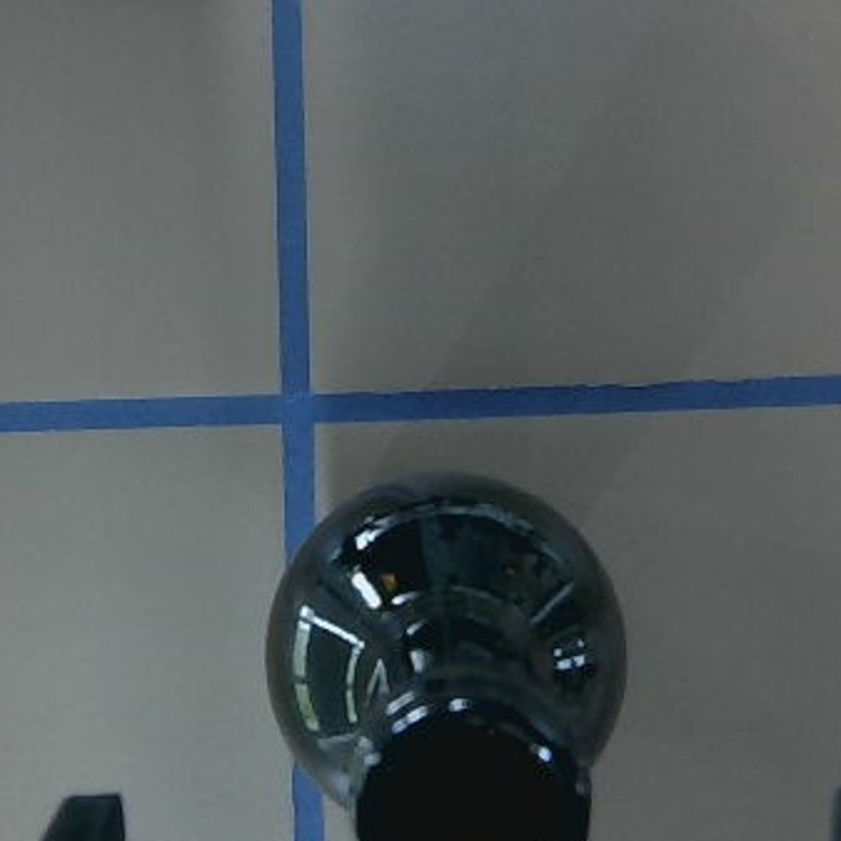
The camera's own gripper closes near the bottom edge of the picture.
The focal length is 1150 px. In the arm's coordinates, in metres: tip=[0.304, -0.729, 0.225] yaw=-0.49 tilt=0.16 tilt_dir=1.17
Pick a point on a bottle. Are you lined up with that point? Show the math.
Bottle: at (383, 712)
Spot straight below the gripper: (470, 817)
Error right in the picture ≈ -0.011 m
Error up in the picture ≈ 0.019 m
Picture right, in the arm's axes = (cos(yaw), sin(yaw)) = (cos(-0.49), sin(-0.49)) = (0.882, -0.471)
Picture up, in the arm's axes = (-sin(yaw), cos(yaw)) = (0.471, 0.882)
Move = error right × picture right + error up × picture up = -0.011 × (0.882, -0.471) + 0.019 × (0.471, 0.882) = (-0.001, 0.022) m
New position = tip + move = (0.304, -0.729) + (-0.001, 0.022) = (0.303, -0.707) m
Length of the move = √((-0.001)² + 0.022²) = 0.022 m
Lined up (within 0.02 m)? 0.022 ≥ 0.02, so no
